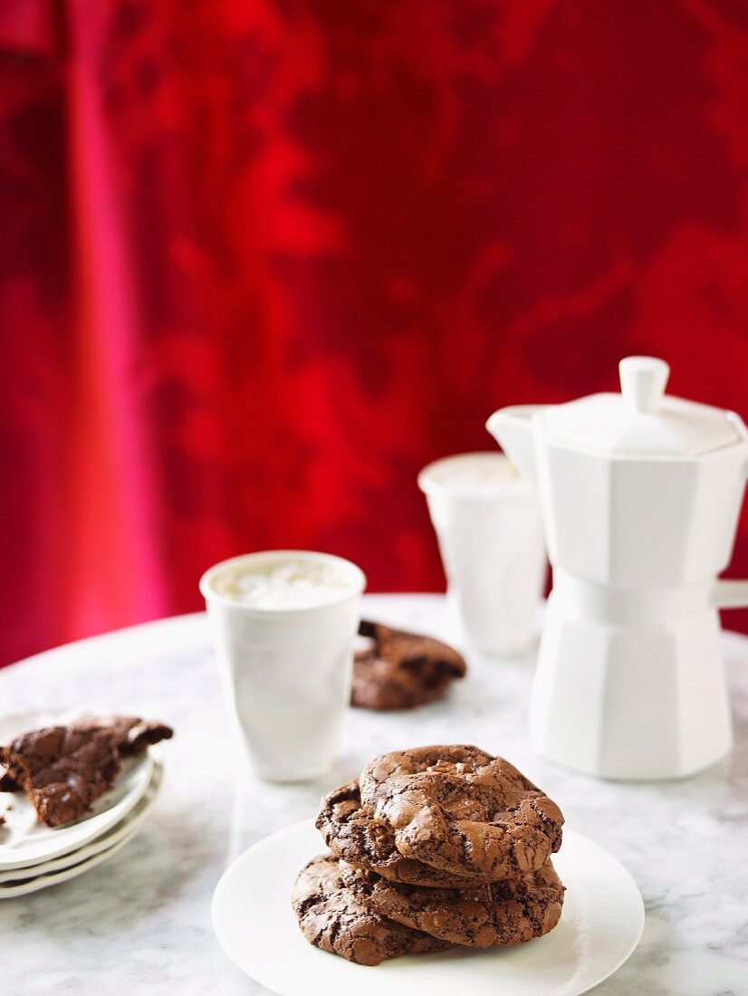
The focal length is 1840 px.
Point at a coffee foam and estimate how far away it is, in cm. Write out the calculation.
Position in the image: (282, 583)
Opposite edges: (210, 583), (355, 585)
Apparent size = sqrt((355 - 210)^2 + (585 - 583)^2) = 145 px
Real size ≈ 6.6 cm
Distance = focal length * real size / apparent size = 1840 * 6.6 / 145 = 83.8 cm
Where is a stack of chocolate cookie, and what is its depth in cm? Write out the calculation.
Position in the image: (432, 857)
Opposite edges: (292, 895), (561, 824)
Apparent size = sqrt((561 - 292)^2 + (895 - 824)^2) = 278 px
Real size ≈ 10.1 cm
Distance = focal length * real size / apparent size = 1840 * 10.1 / 278 = 66.8 cm
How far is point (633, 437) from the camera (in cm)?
78.3
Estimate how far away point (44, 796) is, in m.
0.75
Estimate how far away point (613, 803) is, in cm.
78.9
